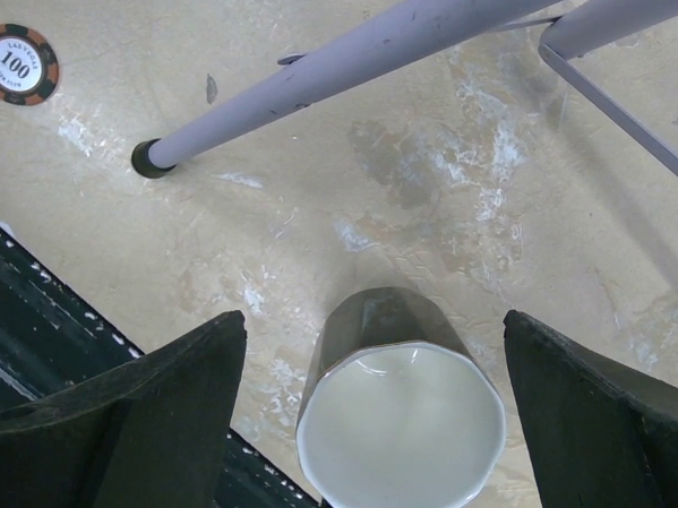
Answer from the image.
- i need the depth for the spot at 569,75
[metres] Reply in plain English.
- The depth of the spot at 569,75 is 0.252 m.
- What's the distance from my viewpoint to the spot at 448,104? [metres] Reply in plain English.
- The camera sees the spot at 448,104 at a depth of 0.272 m.
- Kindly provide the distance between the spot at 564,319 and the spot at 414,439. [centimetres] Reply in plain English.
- The spot at 414,439 lies at a distance from the spot at 564,319 of about 14.0 cm.
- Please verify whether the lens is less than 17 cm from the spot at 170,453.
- Yes.
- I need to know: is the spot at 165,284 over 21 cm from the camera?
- Yes.
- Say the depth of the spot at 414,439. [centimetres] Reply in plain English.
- The z-distance from the camera to the spot at 414,439 is 21.8 cm.
